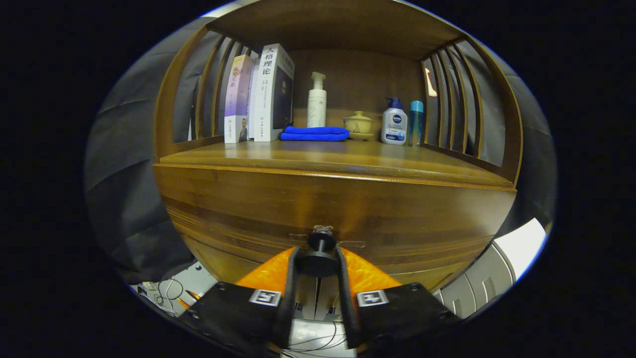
distance camera to the point at (315,144) - 25 centimetres
farther object (the point at (203,202) | the point at (314,190)) - The point at (203,202)
the point at (419,198) range from camera - 13 centimetres
